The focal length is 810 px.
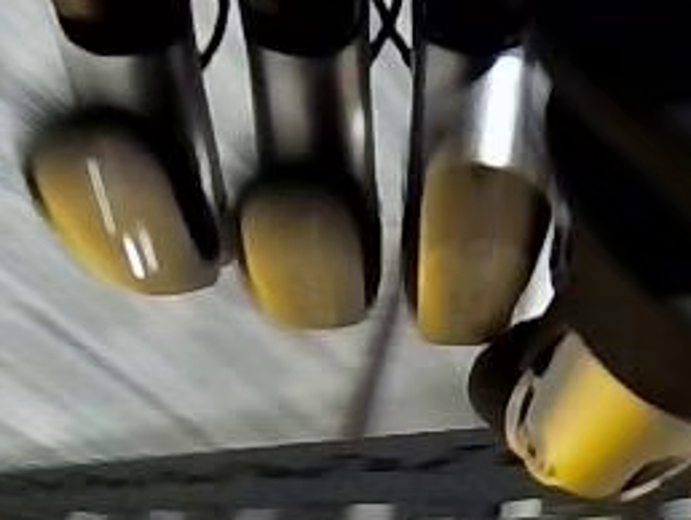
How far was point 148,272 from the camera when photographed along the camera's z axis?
13.6 centimetres

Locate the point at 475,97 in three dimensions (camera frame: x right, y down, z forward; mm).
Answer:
(19, -23, 123)

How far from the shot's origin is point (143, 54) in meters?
0.124

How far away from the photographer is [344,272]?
0.462ft

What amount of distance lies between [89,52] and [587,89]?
0.245ft

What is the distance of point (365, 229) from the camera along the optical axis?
140mm

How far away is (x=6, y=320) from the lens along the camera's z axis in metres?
0.715

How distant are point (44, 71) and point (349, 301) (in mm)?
746

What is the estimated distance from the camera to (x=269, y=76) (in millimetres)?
131

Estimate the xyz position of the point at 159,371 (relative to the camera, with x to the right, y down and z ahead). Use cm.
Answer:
(-18.0, 11.0, 81.0)

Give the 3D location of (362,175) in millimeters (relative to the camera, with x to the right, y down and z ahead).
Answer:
(3, -13, 139)

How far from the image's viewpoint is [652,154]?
0.237 feet

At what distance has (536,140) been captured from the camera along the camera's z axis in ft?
0.395

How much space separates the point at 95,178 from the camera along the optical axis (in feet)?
0.418
